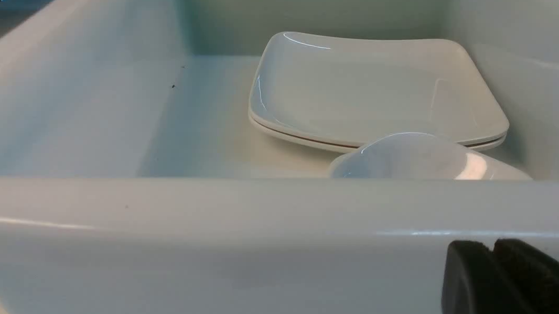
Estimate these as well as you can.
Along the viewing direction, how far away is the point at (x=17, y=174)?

10.0 in

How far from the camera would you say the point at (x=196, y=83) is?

21.5 in

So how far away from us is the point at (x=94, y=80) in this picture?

13.9 in

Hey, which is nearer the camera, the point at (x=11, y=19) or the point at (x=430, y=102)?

the point at (x=430, y=102)

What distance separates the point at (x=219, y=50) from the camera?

24.1 in

